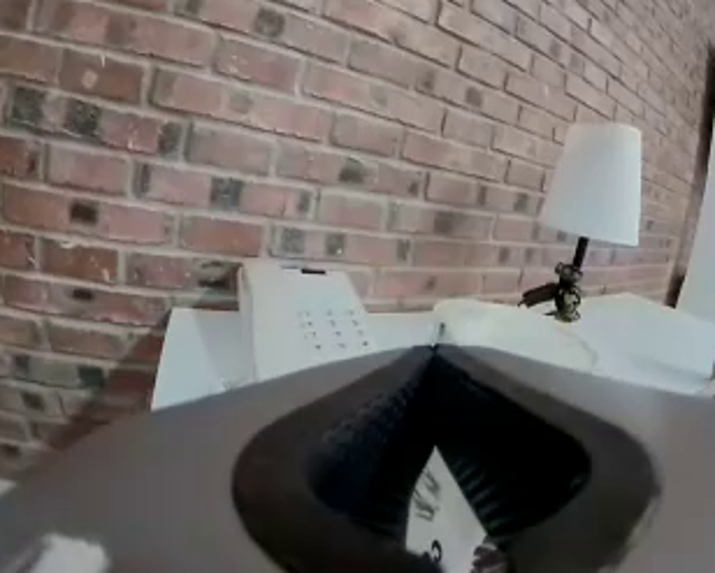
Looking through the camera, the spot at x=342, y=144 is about 48.8 cm away.
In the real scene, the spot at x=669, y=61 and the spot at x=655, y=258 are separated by 77.5 cm, point to point.
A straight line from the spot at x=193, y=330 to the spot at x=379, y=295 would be 29.3 cm long.
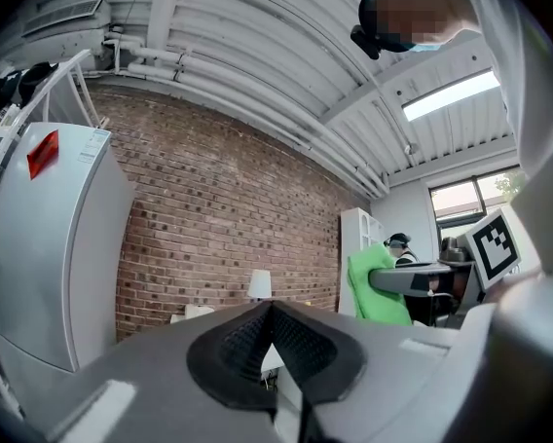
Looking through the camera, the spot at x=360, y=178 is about 217.5 cm away.
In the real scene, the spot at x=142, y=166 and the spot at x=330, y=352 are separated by 132.3 cm, point to point.
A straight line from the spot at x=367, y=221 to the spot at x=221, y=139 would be 199.4 cm long.
